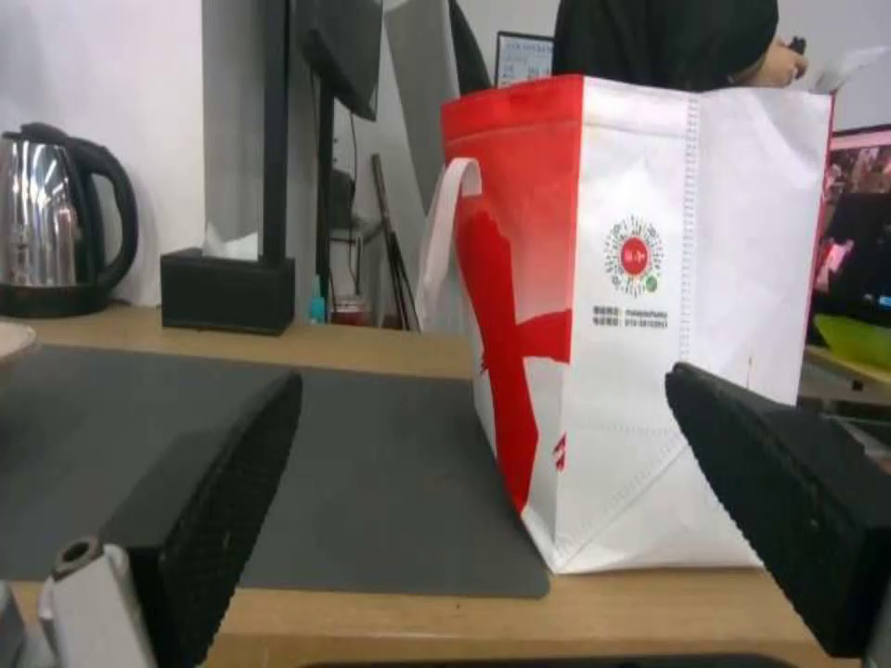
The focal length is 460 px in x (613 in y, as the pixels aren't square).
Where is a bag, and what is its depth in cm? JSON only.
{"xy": [632, 230], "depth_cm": 32.6}
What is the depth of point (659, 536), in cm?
35.2
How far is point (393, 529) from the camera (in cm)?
37.8
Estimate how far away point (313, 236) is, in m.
1.466
